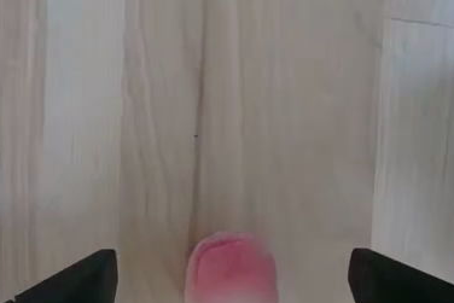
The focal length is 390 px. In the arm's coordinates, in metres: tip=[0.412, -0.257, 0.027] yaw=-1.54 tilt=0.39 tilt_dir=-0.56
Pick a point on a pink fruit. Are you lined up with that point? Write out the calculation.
Pink fruit: pixel (231, 293)
Going straight down, the gripper lands at: (229, 264)
Gap right in the picture ≈ 0.001 m
Gap up in the picture ≈ -0.009 m
Picture right, in the arm's axes = (cos(yaw), sin(yaw)) = (cos(-1.54), sin(-1.54)) = (0.031, -1.000)
Picture up, in the arm's axes = (-sin(yaw), cos(yaw)) = (1.000, 0.031)
Move = gap right * picture right + gap up * picture up = 0.001 * (0.031, -1.000) + (-0.009) * (1.000, 0.031) = (-0.009, -0.001) m
Target = tip + move = (0.412, -0.257) + (-0.009, -0.001) = (0.403, -0.258) m
Distance to move = sqrt((-0.009)^2 + (-0.001)^2) = 0.009 m
Lined up (within 0.02 m)? 0.009 < 0.02, so yes
